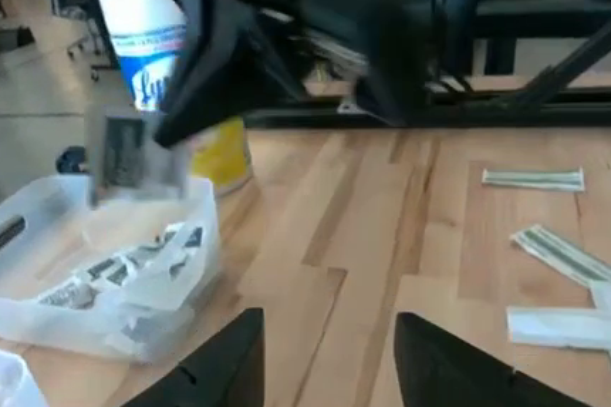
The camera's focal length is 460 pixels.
[request] What distance lies between the small square white packet at (124,152) and the tips of the gripper?
A: 9 centimetres
B: 3 centimetres
C: 16 centimetres
D: 5 centimetres
[reply] C
